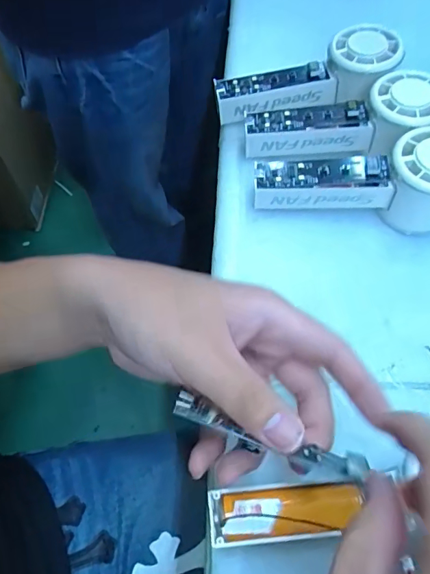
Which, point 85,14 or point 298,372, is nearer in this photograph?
point 298,372

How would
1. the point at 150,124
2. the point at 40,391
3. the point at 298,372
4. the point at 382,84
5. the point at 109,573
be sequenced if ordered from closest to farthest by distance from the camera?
the point at 298,372, the point at 382,84, the point at 109,573, the point at 150,124, the point at 40,391

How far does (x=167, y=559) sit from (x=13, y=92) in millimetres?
899

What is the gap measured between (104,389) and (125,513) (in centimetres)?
66.3

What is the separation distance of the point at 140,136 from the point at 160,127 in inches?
1.30

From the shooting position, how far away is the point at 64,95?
17.47 inches

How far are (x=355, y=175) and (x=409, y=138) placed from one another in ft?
0.148

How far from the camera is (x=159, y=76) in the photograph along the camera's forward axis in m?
0.473

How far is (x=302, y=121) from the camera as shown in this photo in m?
0.342

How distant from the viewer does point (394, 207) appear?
33.6 cm

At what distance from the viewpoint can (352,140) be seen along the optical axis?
34.9 cm

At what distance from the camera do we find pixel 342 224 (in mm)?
343

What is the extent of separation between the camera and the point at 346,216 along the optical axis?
13.57 inches

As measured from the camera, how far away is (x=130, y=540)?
0.393 m

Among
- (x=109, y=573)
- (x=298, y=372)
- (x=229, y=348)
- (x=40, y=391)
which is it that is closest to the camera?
(x=229, y=348)

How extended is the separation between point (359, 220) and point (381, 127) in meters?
0.072

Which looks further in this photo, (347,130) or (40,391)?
(40,391)

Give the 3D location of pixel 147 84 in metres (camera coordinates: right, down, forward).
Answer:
(-0.072, -0.217, 0.465)

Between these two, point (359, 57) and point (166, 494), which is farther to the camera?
point (166, 494)

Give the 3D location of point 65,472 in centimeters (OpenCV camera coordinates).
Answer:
(-14.3, 17.6, 43.1)

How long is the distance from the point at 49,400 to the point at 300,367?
95.4 centimetres

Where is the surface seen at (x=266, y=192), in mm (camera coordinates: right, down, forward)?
(38, -69, 322)

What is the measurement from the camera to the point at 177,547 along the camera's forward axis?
0.403 m
